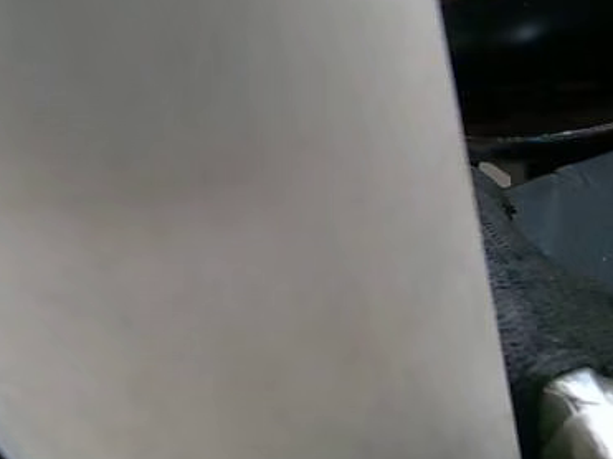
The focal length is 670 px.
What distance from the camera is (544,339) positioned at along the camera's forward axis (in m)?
0.068

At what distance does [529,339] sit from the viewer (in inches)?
2.70

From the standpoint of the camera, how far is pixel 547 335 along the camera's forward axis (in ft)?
0.224

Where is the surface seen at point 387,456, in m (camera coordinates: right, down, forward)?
(0.008, 0.022, 0.067)

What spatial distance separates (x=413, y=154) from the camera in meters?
0.059

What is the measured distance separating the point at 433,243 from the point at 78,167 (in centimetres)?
3.2

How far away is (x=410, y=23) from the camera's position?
0.055m

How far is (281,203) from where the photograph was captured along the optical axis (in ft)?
0.176

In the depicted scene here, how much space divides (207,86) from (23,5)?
0.53 inches

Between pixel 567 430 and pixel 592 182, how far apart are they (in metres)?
0.356

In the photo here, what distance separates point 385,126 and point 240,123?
0.042 feet

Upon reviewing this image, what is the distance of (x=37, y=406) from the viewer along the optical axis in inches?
2.32

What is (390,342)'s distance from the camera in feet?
0.205

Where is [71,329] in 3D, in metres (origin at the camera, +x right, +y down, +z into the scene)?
(-0.019, 0.008, 0.054)

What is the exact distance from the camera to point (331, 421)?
6.3 cm

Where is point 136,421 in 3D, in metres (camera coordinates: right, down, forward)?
(-0.015, 0.017, 0.059)
